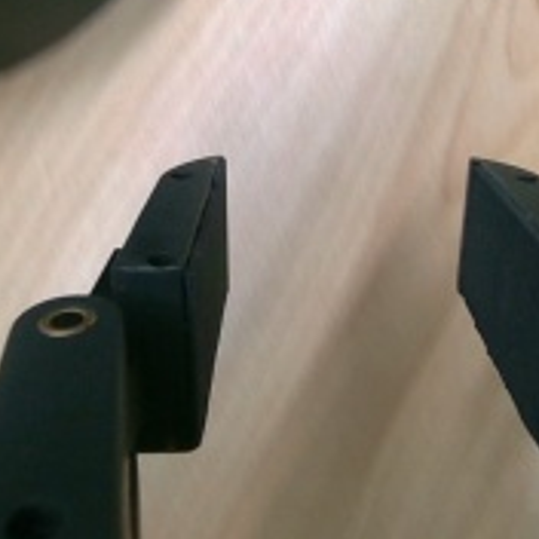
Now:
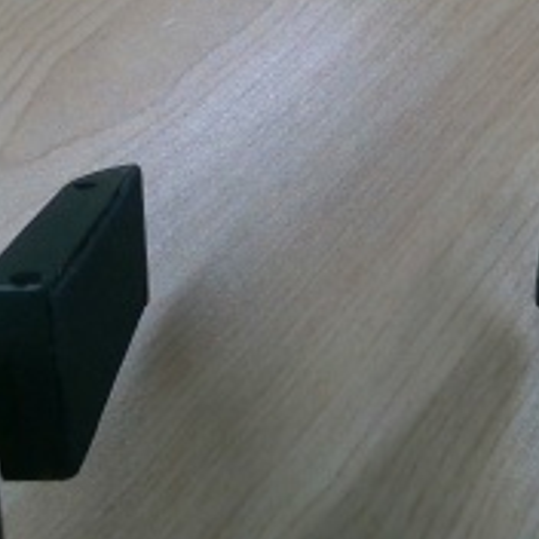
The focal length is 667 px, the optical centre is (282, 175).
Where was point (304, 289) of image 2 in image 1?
out of view
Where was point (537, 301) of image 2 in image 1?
on the gripper
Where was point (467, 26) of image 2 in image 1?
out of view
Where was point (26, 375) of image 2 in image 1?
on the gripper
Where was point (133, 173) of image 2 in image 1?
on the gripper
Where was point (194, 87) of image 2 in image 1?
out of view
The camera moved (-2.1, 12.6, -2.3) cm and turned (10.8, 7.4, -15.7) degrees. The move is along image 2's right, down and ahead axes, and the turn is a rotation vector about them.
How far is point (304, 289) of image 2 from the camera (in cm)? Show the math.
In image 1: out of view, so can't triangulate
Estimated depth ≈ 11.5 cm
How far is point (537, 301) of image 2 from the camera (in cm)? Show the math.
In image 1: it moves with the camera, so can't triangulate
Estimated depth ≈ 11.3 cm
